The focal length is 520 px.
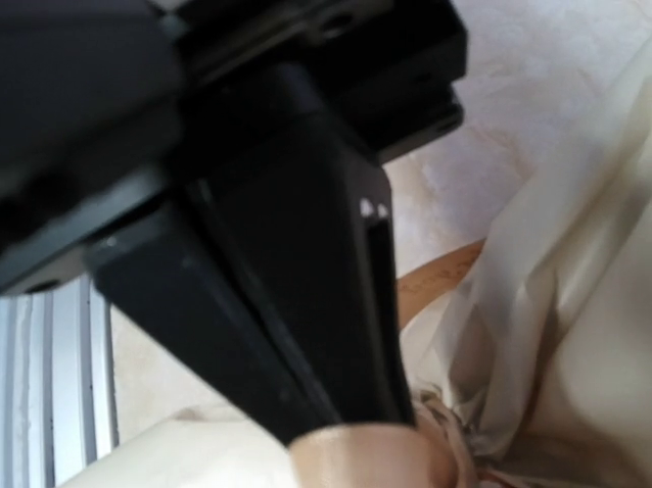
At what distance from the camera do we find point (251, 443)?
0.501 feet

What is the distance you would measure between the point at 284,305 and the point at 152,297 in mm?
21

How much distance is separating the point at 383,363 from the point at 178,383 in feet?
0.627

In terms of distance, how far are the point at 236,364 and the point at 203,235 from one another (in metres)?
0.021

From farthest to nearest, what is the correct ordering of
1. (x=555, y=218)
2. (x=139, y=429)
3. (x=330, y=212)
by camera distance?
1. (x=139, y=429)
2. (x=555, y=218)
3. (x=330, y=212)

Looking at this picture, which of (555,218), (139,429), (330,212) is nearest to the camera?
(330,212)

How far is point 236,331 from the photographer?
80 mm

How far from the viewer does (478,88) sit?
279 mm

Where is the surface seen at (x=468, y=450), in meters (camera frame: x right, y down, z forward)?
(0.044, 0.064, 0.153)

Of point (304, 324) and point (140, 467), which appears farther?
point (140, 467)

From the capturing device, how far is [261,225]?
7.5 cm

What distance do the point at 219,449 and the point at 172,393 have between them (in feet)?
0.327

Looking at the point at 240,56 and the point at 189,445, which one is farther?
the point at 189,445

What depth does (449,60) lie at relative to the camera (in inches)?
3.82

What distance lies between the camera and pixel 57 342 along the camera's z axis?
0.932 feet

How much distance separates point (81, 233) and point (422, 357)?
0.505 feet

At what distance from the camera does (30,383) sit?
0.275 meters

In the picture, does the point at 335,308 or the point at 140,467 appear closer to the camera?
the point at 335,308

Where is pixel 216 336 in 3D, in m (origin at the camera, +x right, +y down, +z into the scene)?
(-0.017, 0.015, 0.080)

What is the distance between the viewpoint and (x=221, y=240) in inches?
3.10

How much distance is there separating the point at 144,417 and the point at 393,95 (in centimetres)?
21.0

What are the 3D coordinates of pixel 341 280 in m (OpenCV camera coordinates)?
(0.002, 0.005, 0.076)

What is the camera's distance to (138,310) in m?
0.081
